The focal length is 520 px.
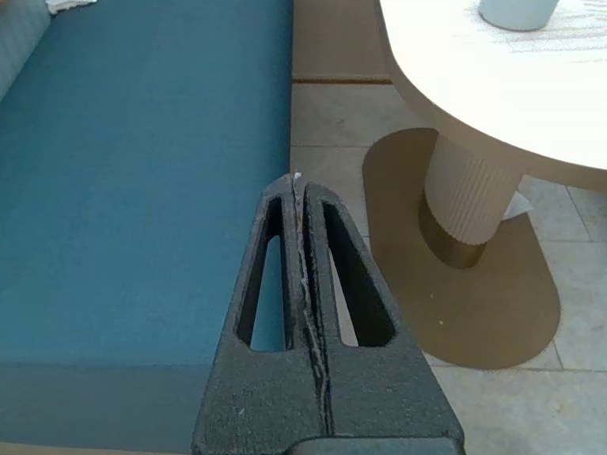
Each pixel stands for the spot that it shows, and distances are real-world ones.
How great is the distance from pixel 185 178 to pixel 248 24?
42.6 centimetres

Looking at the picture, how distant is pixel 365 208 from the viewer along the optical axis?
50.02 inches

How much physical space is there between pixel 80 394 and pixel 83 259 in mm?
155

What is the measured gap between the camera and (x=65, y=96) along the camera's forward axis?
0.806 meters

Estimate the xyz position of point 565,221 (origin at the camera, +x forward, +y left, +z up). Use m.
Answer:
(1.277, -0.608, 0.016)

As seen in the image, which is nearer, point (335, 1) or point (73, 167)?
point (73, 167)

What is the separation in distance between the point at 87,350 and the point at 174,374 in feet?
0.304

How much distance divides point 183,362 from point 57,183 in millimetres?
335

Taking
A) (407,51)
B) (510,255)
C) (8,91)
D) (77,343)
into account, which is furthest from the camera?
(510,255)

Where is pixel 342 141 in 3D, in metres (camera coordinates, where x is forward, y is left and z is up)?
(1.440, -0.102, 0.239)

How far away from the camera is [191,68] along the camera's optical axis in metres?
0.865

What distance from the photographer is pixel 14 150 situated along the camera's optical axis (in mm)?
718

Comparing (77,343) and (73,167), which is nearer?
(77,343)

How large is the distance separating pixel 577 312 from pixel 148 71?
0.966 metres

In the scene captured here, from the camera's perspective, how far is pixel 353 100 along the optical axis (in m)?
1.562

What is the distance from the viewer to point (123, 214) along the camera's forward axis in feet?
2.109

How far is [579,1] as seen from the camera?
1.615ft

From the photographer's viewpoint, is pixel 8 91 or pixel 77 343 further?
pixel 8 91

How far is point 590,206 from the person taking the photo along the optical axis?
1.316 m

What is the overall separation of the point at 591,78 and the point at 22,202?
64.0cm

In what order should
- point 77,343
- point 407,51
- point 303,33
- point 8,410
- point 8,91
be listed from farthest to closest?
point 303,33 > point 8,91 > point 8,410 > point 77,343 > point 407,51

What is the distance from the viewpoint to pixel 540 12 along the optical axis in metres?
0.444

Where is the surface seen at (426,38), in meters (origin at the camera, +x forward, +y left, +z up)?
(0.436, -0.100, 0.157)
